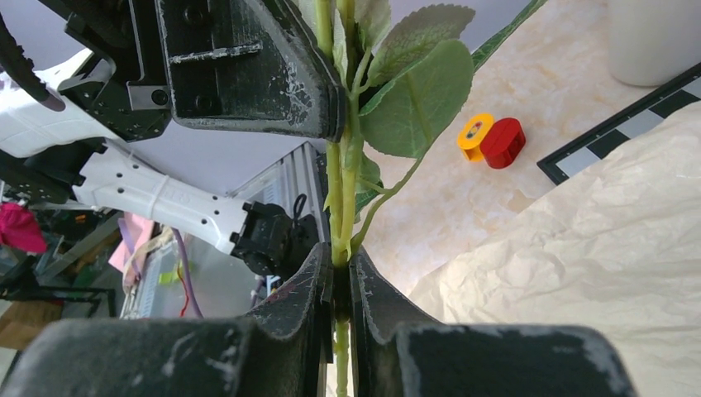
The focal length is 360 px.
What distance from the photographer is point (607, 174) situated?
36.7cm

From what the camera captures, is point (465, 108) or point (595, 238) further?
point (465, 108)

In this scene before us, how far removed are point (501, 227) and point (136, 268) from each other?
0.87 meters

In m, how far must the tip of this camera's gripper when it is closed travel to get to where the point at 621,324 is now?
0.29

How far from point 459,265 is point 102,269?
128.70 inches

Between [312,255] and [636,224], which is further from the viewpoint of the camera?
[636,224]

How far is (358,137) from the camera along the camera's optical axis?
0.10 metres

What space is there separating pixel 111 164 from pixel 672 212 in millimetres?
592

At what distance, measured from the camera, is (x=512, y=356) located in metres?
0.03

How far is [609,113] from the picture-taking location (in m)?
0.43

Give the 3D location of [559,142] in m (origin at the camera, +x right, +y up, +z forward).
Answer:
(0.264, 0.074, 0.450)

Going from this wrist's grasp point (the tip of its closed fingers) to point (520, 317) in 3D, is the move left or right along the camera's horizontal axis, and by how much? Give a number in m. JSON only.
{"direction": "right", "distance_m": 0.177}

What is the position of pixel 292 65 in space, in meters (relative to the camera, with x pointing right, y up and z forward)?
(-0.015, 0.034, 0.089)

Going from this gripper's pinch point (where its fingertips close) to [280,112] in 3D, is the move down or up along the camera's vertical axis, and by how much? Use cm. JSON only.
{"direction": "up", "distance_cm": 4.5}

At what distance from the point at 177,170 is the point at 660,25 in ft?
2.67

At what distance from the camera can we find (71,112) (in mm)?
280

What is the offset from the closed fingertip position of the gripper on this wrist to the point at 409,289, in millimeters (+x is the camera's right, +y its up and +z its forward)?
(80, -94, 313)

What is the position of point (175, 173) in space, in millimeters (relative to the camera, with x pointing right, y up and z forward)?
(-383, 60, 778)

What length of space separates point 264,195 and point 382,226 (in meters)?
0.33

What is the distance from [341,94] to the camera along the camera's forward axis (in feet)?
0.28

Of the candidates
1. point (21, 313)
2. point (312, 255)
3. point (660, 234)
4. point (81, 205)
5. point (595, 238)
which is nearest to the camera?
point (312, 255)

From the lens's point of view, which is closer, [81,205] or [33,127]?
[33,127]

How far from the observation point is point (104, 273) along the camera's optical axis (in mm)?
2831

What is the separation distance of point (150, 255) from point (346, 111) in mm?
975

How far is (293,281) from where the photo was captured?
10.0 cm

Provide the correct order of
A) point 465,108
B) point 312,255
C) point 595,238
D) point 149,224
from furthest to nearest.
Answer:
point 149,224 > point 465,108 > point 595,238 > point 312,255

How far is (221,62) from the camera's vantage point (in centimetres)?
12.0
